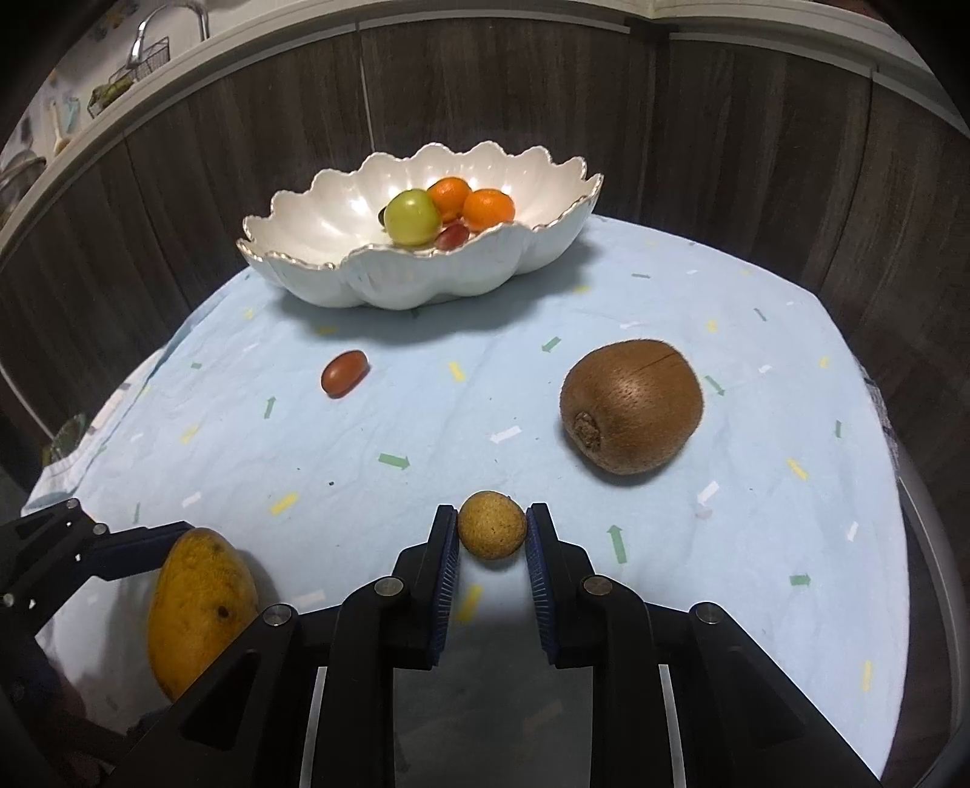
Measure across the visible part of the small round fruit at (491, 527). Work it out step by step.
Real size ≈ 2.3 cm
Edge pixels: (491, 491), (491, 562)
Size in the image = 562 − 491 = 71 px
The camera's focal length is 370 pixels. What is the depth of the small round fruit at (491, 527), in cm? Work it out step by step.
Depth = focal length × real size ÷ size in the image = 370 × 2.3 ÷ 71 = 12.0 cm
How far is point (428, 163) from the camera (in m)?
0.330
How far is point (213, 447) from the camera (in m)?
0.170
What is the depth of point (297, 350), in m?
0.216
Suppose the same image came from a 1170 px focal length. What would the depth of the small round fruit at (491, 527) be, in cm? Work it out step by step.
Depth = focal length × real size ÷ size in the image = 1170 × 2.3 ÷ 71 = 37.9 cm
